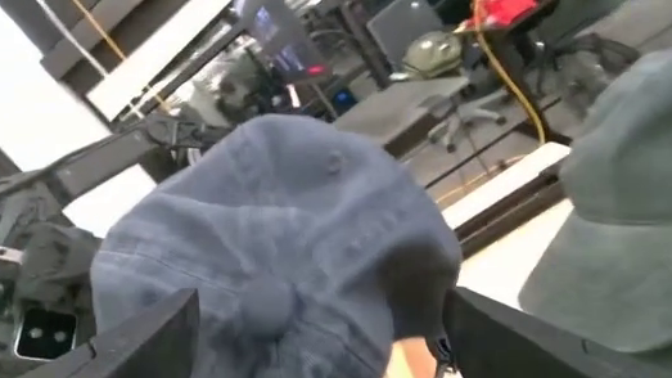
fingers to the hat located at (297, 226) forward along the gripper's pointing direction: 2.6 cm.
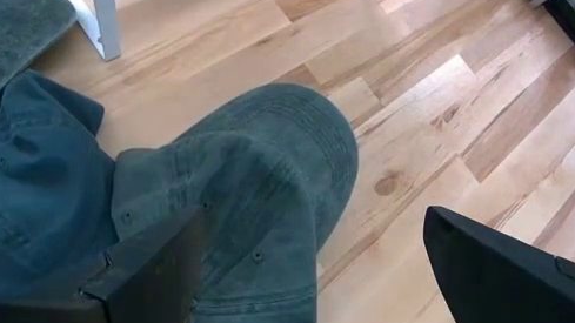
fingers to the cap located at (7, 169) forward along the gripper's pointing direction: 13.1 cm.
